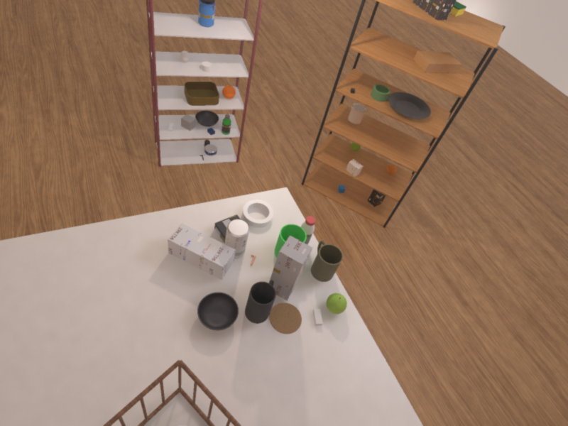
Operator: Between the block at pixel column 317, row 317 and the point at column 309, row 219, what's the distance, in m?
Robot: 0.297
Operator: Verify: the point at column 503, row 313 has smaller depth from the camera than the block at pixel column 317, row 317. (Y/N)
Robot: N
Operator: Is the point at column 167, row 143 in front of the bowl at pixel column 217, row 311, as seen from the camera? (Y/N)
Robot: N
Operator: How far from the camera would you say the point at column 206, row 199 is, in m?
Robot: 2.400
